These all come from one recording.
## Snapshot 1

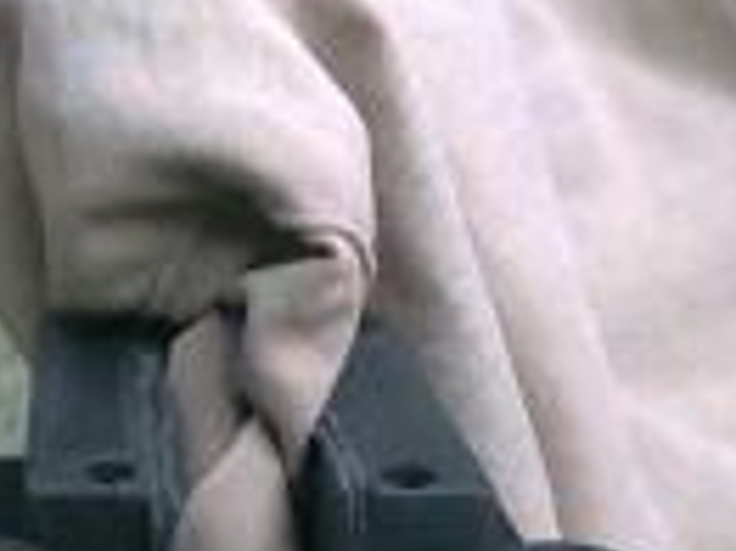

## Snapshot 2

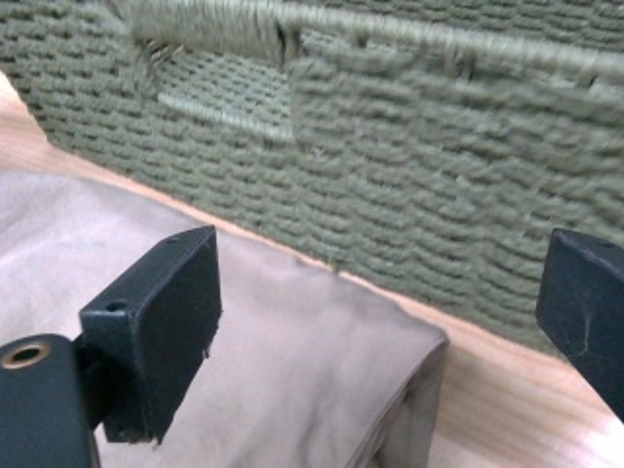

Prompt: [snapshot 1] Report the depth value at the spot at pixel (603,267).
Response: Approx. 7.2 inches.

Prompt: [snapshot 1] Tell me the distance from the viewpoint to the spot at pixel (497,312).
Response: Approx. 5.3 inches.

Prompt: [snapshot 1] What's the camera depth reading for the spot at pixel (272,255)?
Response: Approx. 3.9 inches.

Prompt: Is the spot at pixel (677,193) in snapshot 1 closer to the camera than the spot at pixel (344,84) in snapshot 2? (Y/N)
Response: N.

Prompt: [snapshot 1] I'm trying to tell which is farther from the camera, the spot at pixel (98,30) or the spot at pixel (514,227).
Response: The spot at pixel (514,227).

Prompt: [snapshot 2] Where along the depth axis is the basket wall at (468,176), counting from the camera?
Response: Approx. 5.1 inches.

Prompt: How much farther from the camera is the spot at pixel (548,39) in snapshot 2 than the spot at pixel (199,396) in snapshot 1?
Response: 8.5 inches.

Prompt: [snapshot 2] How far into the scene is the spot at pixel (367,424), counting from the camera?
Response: Approx. 5.0 inches.

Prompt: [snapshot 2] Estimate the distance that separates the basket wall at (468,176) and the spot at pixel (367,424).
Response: Approx. 3.2 inches.

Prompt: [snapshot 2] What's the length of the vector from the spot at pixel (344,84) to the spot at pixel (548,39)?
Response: Approx. 10.6 inches.

